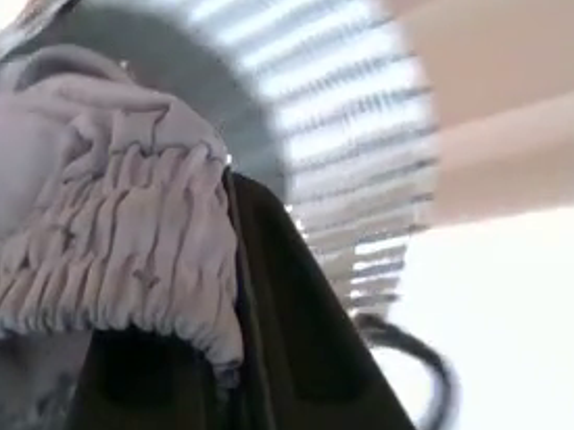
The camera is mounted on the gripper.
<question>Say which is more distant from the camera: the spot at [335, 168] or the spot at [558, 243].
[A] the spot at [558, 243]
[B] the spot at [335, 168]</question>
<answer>A</answer>
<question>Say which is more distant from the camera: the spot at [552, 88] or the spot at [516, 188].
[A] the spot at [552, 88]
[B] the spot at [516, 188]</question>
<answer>B</answer>
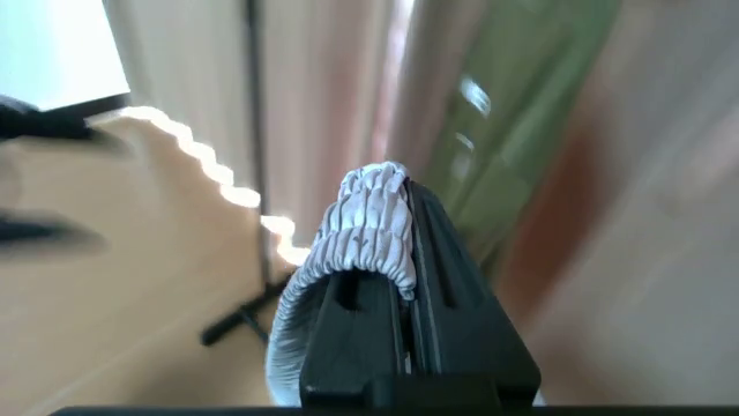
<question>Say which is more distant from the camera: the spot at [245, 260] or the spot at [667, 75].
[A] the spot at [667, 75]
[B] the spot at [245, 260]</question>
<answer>B</answer>
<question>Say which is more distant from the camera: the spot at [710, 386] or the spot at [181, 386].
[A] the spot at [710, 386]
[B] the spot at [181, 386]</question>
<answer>B</answer>
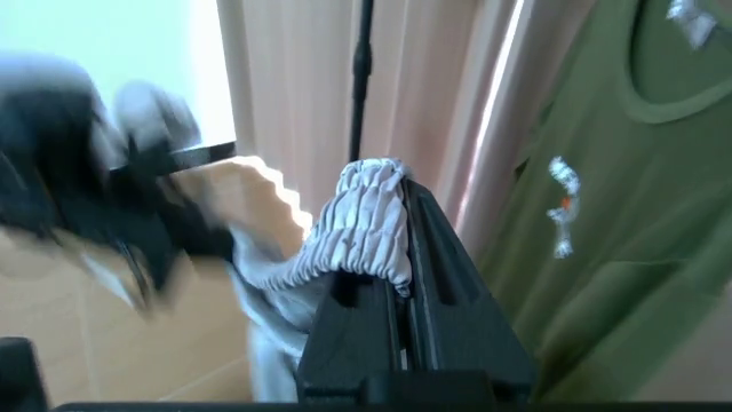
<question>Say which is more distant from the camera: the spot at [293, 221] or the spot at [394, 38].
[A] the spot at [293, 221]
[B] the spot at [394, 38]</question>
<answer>A</answer>
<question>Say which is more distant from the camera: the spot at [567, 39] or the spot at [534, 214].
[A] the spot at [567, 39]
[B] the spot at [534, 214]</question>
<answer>B</answer>
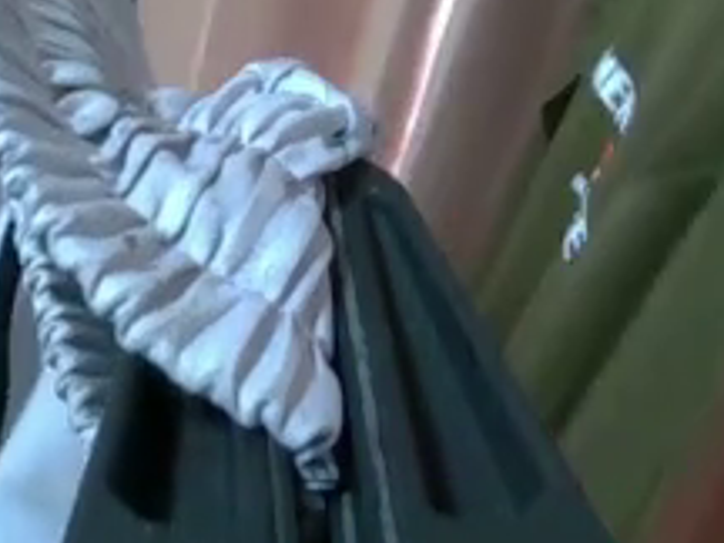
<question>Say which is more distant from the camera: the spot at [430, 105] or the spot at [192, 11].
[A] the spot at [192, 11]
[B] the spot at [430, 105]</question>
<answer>A</answer>
